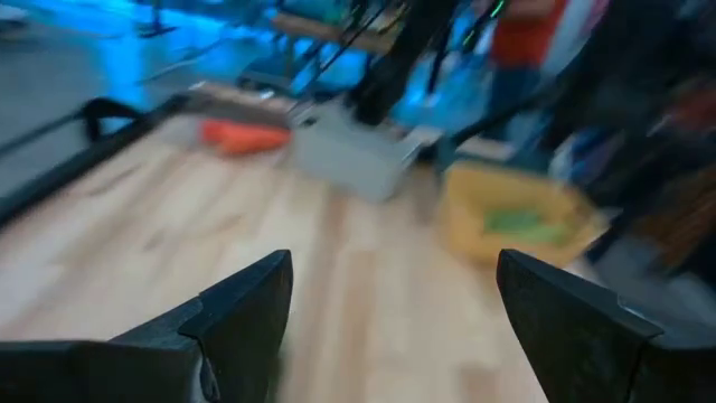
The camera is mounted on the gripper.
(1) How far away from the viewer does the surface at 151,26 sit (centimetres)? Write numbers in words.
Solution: Four hundred six centimetres.
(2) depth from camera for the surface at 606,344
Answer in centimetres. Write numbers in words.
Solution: Six centimetres.
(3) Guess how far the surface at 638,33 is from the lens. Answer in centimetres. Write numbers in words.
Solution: Thirty-nine centimetres.
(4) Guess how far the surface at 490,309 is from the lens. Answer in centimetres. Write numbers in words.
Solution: Forty-three centimetres.
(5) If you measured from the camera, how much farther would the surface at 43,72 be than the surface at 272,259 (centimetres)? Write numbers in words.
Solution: Two hundred fifty-eight centimetres.
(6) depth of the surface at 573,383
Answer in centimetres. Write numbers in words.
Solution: Seven centimetres.
